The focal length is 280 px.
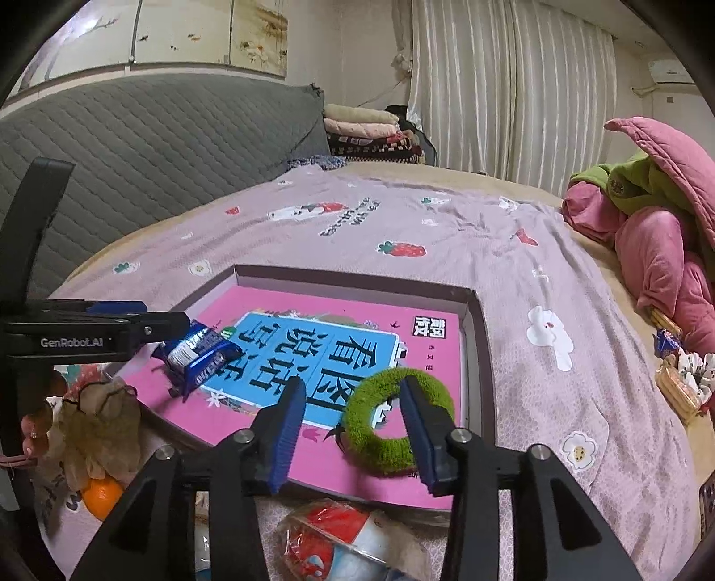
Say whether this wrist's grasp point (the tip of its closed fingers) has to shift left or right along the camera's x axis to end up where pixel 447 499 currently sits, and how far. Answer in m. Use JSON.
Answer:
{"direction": "right", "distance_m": 0.051}

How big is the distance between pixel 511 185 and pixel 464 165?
4.525ft

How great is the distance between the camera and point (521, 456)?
67 millimetres

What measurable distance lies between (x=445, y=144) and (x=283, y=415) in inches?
108.80

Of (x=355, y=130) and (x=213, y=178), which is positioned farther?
(x=355, y=130)

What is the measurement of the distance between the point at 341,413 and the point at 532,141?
2.81m

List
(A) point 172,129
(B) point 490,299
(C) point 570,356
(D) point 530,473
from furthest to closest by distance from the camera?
(A) point 172,129 → (B) point 490,299 → (C) point 570,356 → (D) point 530,473

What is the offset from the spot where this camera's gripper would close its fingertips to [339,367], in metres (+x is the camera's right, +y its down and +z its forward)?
(-0.013, 0.008, 0.090)

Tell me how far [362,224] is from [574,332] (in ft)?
1.33

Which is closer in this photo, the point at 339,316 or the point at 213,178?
the point at 339,316

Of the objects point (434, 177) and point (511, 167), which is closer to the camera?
point (434, 177)

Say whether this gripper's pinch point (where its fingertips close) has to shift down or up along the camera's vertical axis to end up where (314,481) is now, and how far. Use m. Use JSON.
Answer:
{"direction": "down", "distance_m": 0.062}

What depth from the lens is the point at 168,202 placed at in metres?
0.68

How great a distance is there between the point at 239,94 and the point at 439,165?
2.01 meters

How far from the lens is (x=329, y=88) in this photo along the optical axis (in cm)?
184.3

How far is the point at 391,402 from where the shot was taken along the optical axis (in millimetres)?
187

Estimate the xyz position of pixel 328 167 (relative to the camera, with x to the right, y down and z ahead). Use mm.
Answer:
(-136, -749, 1268)

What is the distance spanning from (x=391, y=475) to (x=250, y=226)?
0.51 m

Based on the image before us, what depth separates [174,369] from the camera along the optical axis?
0.19m

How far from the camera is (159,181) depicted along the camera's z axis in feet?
2.04

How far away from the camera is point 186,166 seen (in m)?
0.70

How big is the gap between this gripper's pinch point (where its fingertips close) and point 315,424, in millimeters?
65

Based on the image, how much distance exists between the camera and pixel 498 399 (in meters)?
0.19

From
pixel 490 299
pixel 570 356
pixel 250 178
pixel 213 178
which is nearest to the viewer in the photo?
pixel 570 356

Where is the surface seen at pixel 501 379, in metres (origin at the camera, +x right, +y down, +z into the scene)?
(0.123, 0.056, 0.203)

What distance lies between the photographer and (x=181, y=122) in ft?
2.06

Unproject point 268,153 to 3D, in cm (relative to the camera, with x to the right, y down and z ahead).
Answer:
(-40.9, -75.0, 109.2)
